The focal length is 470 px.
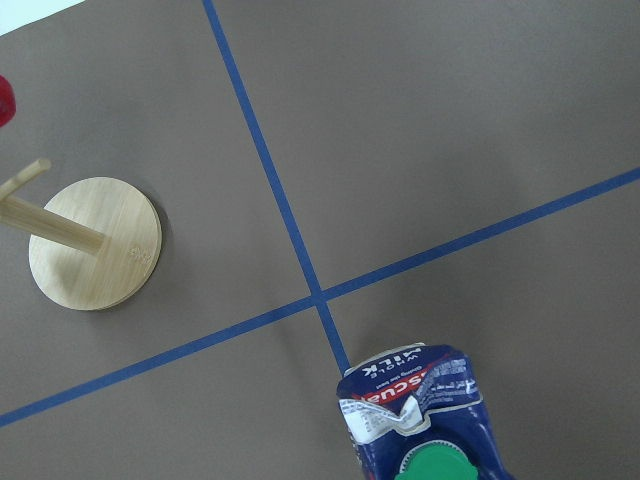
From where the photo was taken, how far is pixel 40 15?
51.5 centimetres

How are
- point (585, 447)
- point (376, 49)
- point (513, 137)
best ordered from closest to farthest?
point (585, 447) < point (513, 137) < point (376, 49)

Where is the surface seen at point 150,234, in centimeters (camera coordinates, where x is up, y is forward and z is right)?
(0.8, 43.2, -15.8)

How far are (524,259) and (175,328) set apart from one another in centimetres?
31.7

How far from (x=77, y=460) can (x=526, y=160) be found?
1.582 ft

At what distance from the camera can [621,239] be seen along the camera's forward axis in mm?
402

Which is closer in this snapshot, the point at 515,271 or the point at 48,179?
the point at 515,271

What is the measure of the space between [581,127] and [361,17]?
9.34 inches

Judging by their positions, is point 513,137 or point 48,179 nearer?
point 513,137

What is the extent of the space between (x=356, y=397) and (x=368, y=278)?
0.603ft

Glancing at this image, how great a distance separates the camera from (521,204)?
0.417m

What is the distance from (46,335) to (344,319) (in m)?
0.278

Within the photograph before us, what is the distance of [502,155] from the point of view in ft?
1.403

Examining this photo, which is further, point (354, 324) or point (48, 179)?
point (48, 179)

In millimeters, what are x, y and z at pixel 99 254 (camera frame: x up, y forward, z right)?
(-11, 432, -205)

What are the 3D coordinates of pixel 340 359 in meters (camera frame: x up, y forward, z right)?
(-0.101, 0.404, 0.017)

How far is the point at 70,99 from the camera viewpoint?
48.4 cm

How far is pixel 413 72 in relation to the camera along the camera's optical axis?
0.453 m

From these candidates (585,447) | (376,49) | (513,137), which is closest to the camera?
(585,447)

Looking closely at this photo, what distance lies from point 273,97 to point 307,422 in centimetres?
30.7

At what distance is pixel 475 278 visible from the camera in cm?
40.7

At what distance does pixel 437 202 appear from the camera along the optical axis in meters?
0.424

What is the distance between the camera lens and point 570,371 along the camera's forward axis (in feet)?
1.260
